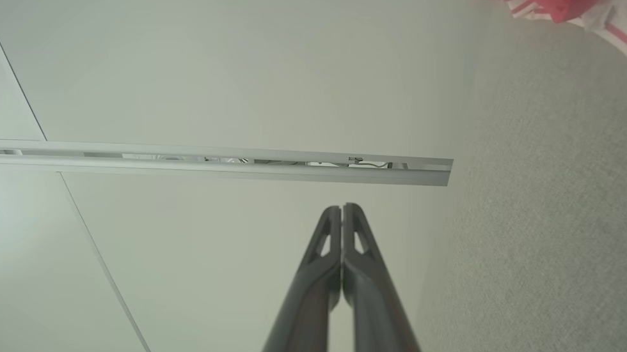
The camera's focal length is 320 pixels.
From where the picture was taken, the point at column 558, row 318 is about 0.184 m away.
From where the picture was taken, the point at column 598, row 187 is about 0.155 m away.
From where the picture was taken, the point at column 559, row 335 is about 0.183 m away.
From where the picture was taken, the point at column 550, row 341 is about 0.192 m away.
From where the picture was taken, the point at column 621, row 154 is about 0.141 m away.
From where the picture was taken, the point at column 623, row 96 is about 0.140 m away.
